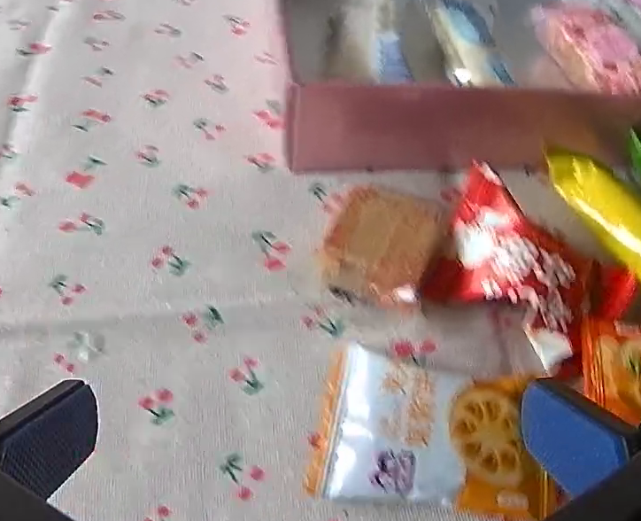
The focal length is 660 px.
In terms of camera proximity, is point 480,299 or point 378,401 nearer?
point 378,401

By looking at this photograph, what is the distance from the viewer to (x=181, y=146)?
277 millimetres

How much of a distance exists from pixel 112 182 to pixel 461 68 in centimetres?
16.3

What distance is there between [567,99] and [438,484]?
162mm

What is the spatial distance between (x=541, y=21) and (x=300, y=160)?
174mm

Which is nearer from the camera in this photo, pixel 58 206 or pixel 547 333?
pixel 547 333

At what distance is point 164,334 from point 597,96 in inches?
7.66

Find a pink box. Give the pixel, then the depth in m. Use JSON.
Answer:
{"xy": [402, 137], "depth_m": 0.261}

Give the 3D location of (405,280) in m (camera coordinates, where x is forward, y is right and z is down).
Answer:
(0.215, 0.028, 0.007)

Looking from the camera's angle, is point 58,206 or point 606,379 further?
point 58,206

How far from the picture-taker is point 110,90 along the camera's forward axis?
0.300 meters

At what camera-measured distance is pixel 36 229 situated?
0.244 meters

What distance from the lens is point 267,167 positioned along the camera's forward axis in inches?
10.74

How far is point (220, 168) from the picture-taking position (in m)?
0.270

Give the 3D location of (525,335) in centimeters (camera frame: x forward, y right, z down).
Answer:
(22.8, 7.3, 2.7)

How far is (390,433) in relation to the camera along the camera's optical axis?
0.190 m

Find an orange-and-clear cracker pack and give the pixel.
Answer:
(428, 439)

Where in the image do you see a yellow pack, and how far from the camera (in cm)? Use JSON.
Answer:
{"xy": [623, 237], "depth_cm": 21.8}

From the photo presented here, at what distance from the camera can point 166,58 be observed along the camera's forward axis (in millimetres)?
319

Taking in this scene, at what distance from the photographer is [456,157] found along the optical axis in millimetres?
274
